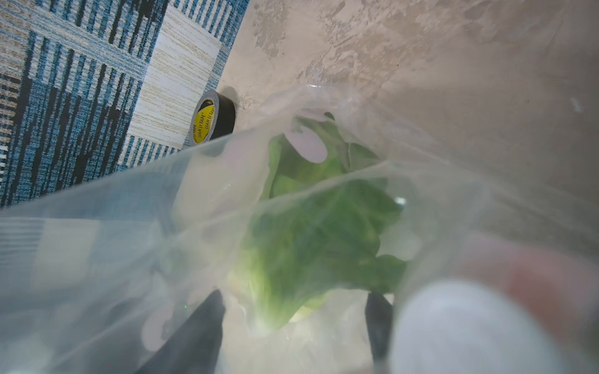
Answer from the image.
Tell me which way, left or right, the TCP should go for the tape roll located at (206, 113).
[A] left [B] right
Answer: A
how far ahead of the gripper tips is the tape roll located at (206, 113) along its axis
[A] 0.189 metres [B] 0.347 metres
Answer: B
